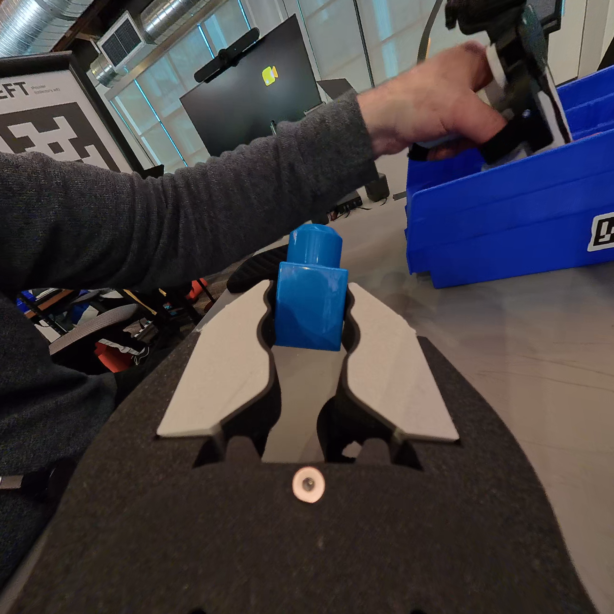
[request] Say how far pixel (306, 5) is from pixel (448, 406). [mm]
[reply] 5439 millimetres
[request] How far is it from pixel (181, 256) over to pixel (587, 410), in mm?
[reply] 382 millimetres
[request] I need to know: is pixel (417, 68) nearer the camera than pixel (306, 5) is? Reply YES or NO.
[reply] YES
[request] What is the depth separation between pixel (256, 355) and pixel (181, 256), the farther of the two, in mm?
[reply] 245 millimetres
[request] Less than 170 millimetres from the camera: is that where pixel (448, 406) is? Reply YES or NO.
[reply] YES
